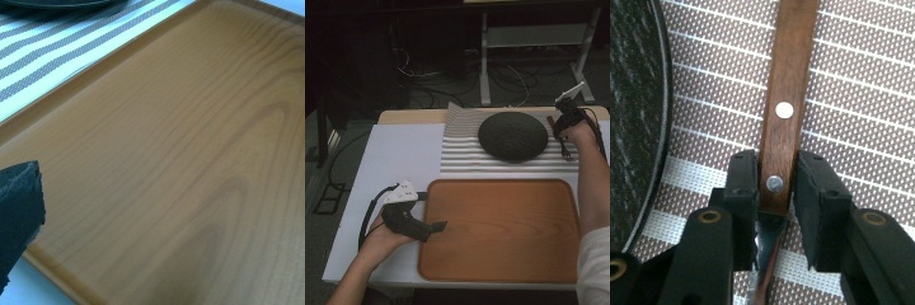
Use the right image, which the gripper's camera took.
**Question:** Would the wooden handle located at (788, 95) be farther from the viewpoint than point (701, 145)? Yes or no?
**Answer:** no

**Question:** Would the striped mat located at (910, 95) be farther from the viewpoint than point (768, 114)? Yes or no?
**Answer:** yes

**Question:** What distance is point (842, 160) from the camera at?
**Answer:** about 11.3cm

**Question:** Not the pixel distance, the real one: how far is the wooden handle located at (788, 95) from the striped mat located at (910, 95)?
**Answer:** about 5.7cm

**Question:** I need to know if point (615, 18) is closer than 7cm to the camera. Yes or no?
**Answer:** no

